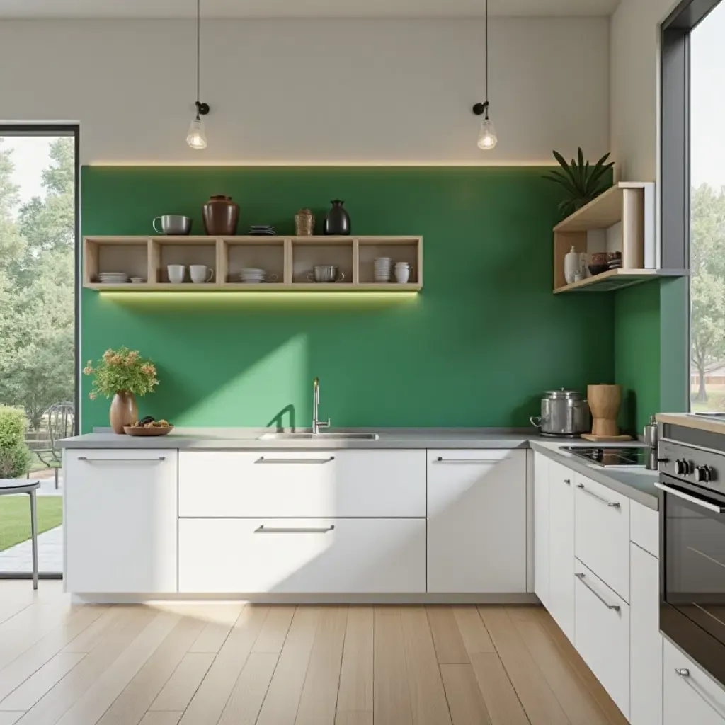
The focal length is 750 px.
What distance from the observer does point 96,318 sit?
4227 millimetres

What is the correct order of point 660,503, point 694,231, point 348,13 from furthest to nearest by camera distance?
point 348,13 → point 694,231 → point 660,503

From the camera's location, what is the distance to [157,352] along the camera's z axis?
4227 millimetres

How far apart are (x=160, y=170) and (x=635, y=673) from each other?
3.43 m

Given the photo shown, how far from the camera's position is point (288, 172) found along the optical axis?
4.21m

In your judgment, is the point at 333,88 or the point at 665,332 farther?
the point at 333,88

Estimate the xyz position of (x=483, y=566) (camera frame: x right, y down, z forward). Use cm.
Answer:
(60, 101, 371)

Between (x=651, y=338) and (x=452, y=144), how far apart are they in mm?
1559

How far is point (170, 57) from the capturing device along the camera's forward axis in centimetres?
423

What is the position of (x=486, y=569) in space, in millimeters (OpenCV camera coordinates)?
(615, 1024, 3709)

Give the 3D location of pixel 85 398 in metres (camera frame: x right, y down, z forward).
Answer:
(-1.56, 0.21, 4.23)

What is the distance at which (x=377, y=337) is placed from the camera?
4.22m

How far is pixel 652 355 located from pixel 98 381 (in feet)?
9.22

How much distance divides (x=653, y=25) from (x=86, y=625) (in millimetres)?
3821

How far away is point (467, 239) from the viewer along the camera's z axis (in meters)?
4.22

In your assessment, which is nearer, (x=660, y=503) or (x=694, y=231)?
(x=660, y=503)

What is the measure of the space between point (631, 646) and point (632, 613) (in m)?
0.11

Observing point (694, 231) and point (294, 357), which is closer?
point (694, 231)

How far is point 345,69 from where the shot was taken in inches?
166

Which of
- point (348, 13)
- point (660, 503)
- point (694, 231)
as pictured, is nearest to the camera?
point (660, 503)

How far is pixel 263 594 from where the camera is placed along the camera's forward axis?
12.4ft

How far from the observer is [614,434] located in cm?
378

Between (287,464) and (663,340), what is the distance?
6.13 feet
